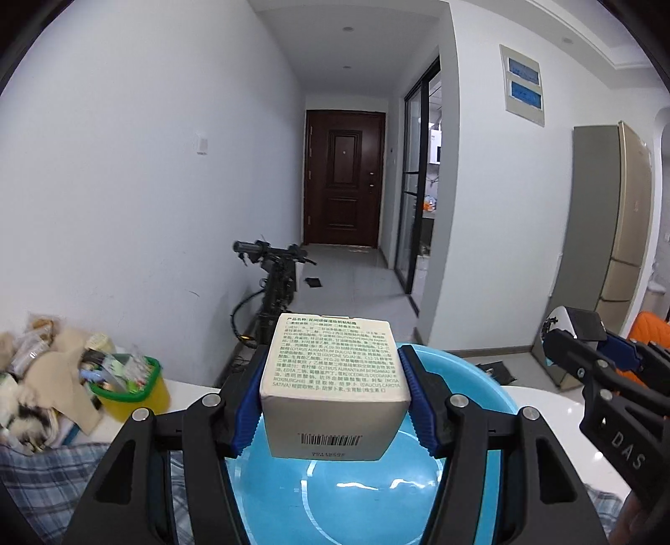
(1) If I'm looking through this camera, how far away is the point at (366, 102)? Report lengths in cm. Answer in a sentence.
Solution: The depth is 311 cm.
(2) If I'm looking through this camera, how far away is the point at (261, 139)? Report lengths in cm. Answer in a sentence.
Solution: The depth is 168 cm.
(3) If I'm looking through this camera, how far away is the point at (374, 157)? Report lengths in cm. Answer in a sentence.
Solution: The depth is 347 cm.
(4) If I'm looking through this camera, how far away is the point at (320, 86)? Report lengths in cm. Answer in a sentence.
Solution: The depth is 279 cm.
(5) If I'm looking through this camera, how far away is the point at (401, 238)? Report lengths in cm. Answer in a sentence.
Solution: The depth is 286 cm.
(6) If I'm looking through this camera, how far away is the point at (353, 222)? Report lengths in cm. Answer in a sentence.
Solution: The depth is 389 cm.
